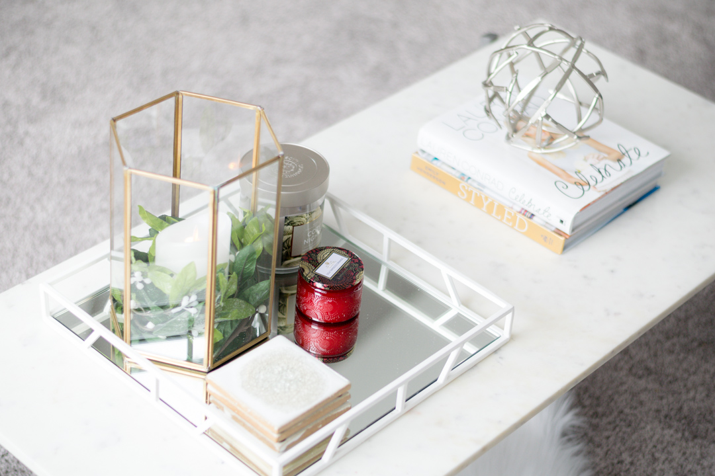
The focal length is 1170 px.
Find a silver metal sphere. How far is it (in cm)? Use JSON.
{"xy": [543, 89], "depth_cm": 156.0}
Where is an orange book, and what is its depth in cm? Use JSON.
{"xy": [489, 204], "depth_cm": 144.5}
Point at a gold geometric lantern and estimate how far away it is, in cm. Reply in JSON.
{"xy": [194, 228], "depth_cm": 112.0}
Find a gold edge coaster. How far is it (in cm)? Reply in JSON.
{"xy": [277, 385], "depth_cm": 112.7}
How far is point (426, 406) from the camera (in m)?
1.204
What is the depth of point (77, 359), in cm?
122.4
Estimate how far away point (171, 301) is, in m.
1.147
